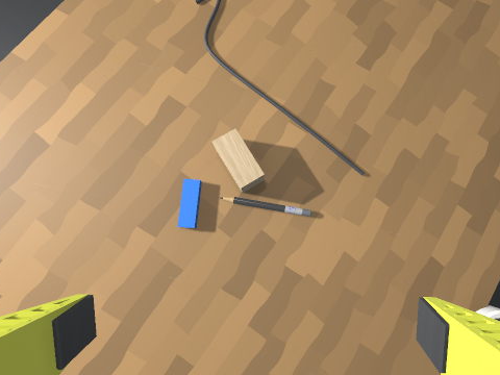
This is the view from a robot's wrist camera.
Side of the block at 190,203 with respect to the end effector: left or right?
Left.
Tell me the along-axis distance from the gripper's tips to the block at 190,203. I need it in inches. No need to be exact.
11 inches.
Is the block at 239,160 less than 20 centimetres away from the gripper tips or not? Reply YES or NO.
NO.
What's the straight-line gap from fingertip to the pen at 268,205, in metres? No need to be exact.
0.29 metres.
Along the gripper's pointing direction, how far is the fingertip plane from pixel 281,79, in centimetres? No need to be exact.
35 centimetres.
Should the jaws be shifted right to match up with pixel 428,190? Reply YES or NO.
YES.
